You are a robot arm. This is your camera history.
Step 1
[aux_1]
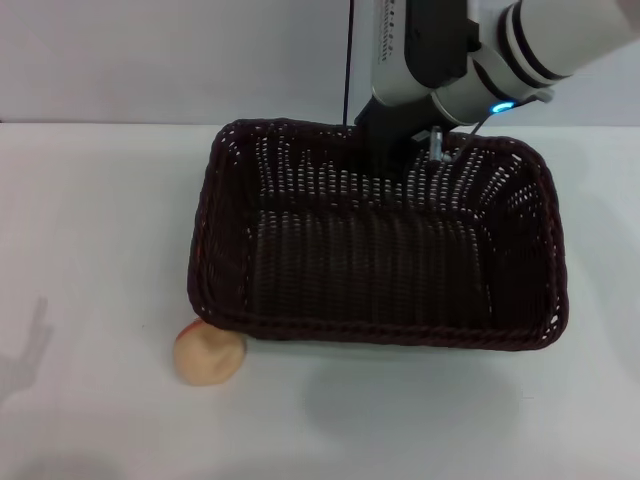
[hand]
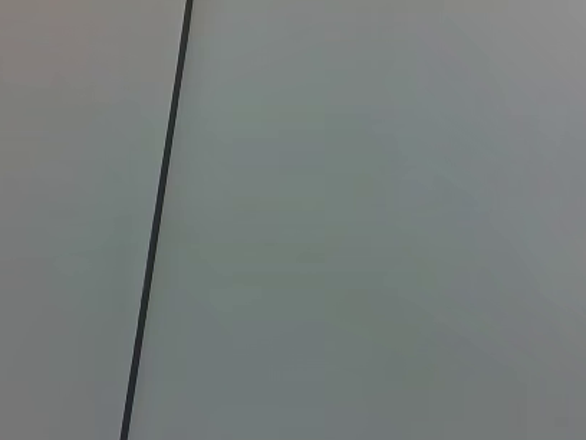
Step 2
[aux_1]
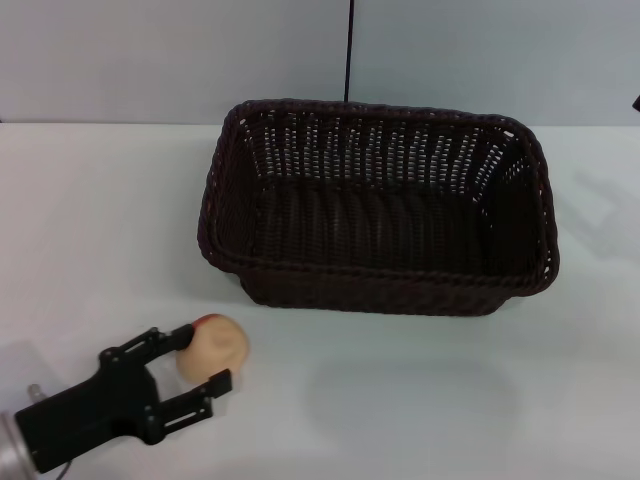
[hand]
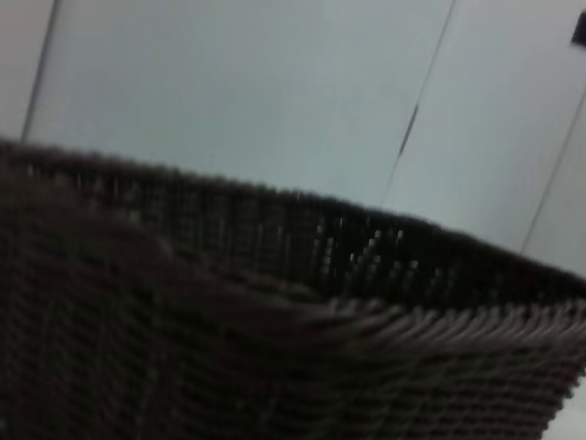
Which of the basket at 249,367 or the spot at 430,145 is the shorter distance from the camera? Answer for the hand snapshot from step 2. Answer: The basket at 249,367
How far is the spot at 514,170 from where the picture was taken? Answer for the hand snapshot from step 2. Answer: 86.9 cm
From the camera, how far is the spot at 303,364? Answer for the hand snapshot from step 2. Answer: 25.5 cm
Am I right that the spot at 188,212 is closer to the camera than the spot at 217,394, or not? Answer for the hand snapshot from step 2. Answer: No
